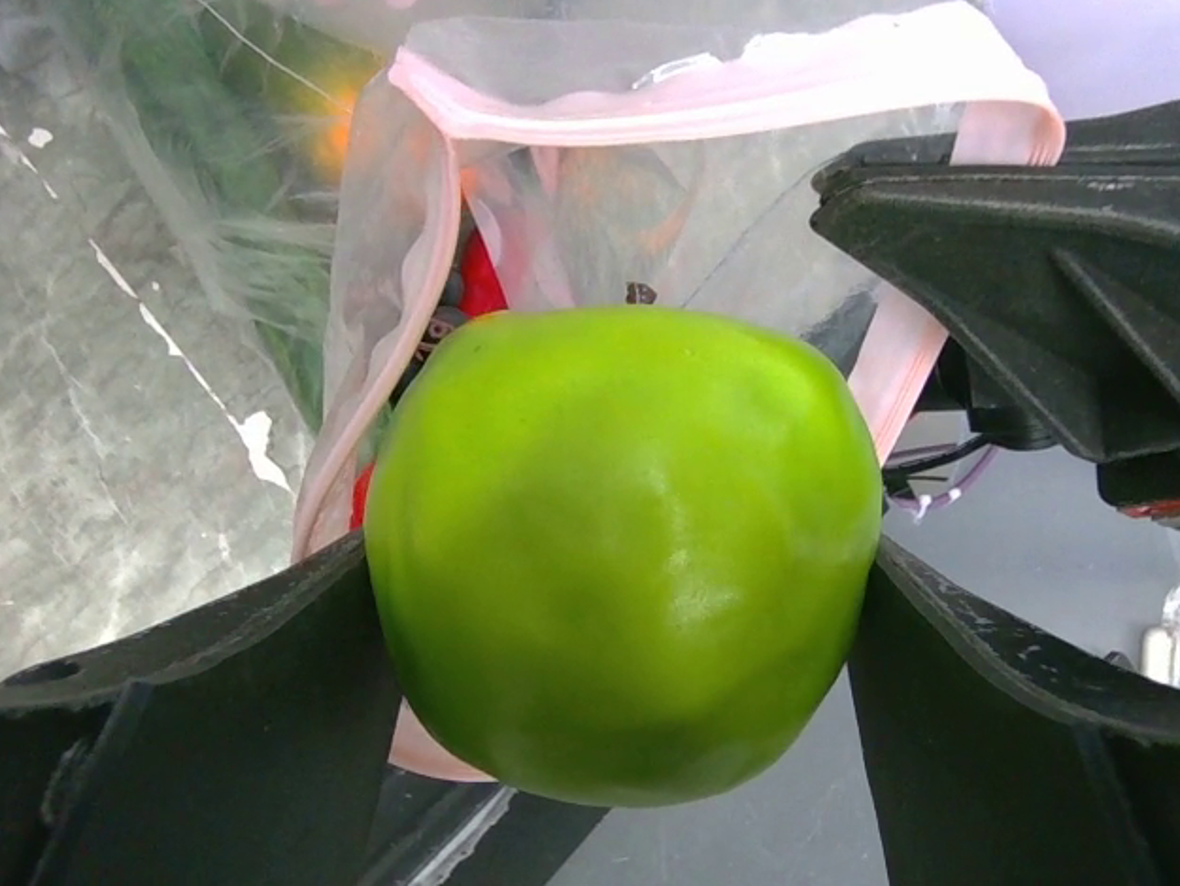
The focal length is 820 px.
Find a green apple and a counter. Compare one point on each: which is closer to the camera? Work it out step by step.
Green apple: at (627, 471), depth ≈ 9.7 cm
Counter: at (42, 395), depth ≈ 28.9 cm
Comparison: 9.7 < 28.9
Closer: green apple
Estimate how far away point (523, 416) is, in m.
0.100
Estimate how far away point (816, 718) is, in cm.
50.6
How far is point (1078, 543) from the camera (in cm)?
68.5
